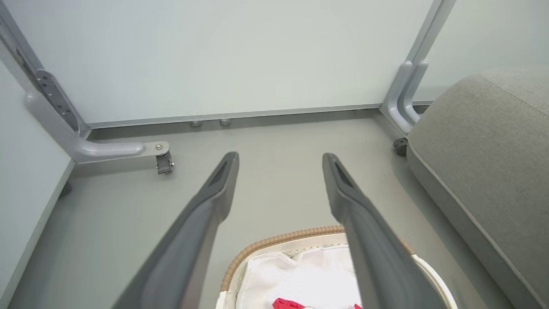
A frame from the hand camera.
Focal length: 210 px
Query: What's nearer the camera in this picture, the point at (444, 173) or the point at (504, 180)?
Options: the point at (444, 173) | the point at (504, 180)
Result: the point at (504, 180)
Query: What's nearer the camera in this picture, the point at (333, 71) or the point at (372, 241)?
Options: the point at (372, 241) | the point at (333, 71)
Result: the point at (372, 241)
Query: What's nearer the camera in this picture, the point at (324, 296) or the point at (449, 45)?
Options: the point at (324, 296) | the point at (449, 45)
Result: the point at (324, 296)
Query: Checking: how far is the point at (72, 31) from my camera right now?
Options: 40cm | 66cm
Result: 40cm
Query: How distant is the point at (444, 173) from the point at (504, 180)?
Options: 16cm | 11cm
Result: 11cm
